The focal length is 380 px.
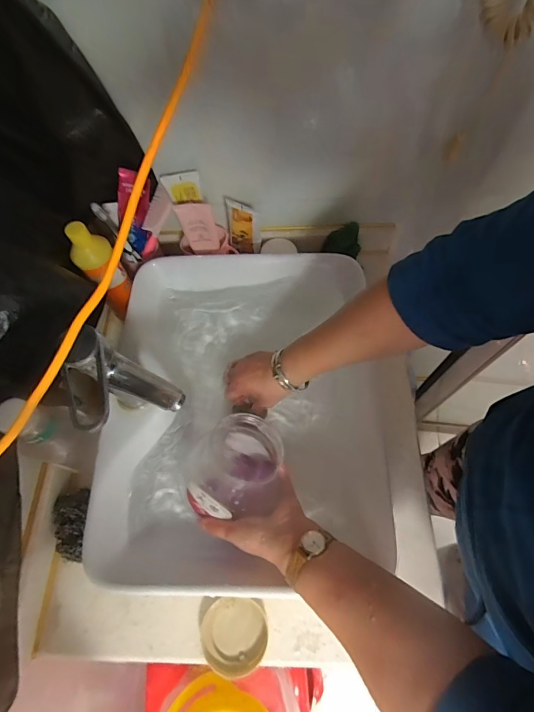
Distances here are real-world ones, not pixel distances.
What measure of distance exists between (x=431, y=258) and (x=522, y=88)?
30.1cm

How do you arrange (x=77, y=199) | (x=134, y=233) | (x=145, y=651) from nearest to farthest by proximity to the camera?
(x=145, y=651) → (x=77, y=199) → (x=134, y=233)

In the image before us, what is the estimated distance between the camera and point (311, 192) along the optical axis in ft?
2.038

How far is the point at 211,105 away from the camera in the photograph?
503 mm

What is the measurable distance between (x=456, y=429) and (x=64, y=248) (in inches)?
42.72

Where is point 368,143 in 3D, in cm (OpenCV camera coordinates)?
(14.3, -30.1, 53.4)

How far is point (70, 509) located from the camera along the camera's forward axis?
0.508 meters

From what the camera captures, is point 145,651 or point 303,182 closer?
point 145,651

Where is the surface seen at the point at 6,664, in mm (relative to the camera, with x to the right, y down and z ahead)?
(-230, 273, 334)

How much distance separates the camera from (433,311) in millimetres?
339

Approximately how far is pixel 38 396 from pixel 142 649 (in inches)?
14.62

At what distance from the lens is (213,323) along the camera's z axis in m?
0.610

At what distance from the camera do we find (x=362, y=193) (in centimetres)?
61.3

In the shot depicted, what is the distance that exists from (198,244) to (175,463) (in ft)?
1.111

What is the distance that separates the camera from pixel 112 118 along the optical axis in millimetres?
488

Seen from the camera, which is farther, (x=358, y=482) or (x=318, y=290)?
(x=318, y=290)

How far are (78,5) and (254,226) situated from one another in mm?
329

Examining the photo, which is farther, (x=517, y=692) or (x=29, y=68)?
(x=29, y=68)

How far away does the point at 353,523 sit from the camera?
0.472 m

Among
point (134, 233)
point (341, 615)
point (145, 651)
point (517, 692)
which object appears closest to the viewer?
point (517, 692)

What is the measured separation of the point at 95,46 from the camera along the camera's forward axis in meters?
0.486

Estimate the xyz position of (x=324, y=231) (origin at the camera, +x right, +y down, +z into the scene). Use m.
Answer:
(0.102, -0.222, 0.672)

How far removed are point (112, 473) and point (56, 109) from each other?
45.1 cm
